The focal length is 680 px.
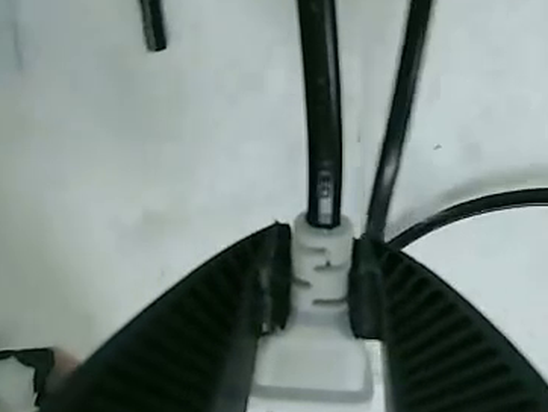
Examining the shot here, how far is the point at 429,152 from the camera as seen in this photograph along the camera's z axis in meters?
0.175

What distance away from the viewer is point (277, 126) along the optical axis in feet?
0.594

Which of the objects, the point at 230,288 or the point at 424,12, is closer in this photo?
the point at 230,288

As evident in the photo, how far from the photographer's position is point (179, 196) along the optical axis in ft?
0.660

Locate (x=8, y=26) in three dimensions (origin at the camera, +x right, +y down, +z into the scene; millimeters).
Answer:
(-65, -44, 174)

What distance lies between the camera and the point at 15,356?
0.253 m

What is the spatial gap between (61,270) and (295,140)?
0.307 ft

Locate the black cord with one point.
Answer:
(314, 31)

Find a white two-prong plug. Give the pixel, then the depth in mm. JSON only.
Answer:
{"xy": [314, 362], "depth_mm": 129}

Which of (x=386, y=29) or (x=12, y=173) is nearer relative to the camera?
(x=386, y=29)

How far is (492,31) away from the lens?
0.152 metres

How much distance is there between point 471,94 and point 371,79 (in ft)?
0.082

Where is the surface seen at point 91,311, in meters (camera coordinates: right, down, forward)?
(-0.060, 0.034, 0.236)

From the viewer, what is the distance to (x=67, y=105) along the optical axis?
0.190 meters

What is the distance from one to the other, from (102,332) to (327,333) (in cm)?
13.3

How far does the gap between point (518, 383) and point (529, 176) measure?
0.311ft

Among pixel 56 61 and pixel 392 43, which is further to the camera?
pixel 56 61

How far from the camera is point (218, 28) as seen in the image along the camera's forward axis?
0.168 metres

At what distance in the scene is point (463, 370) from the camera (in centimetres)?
9.5
